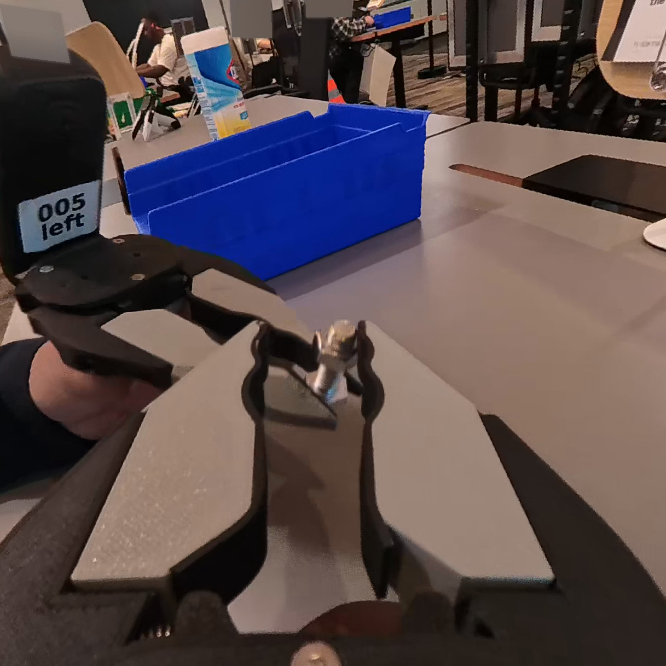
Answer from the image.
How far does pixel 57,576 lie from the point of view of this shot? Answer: 2.3 in
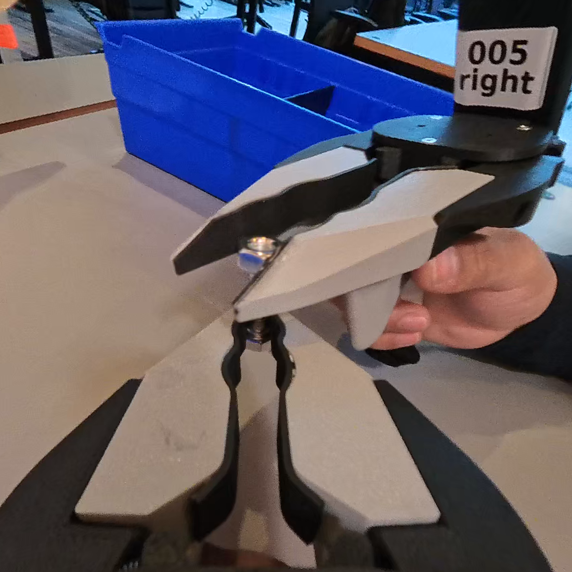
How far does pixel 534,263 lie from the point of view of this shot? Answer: 7.7 in
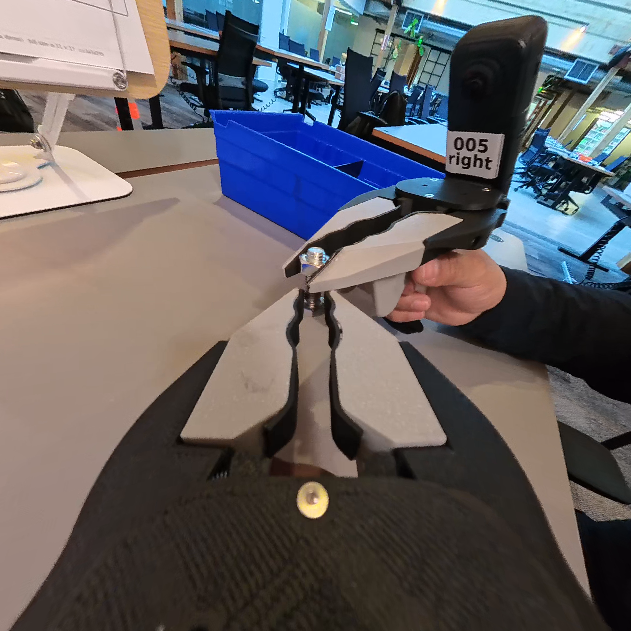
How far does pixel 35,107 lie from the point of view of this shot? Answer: 94.2 in
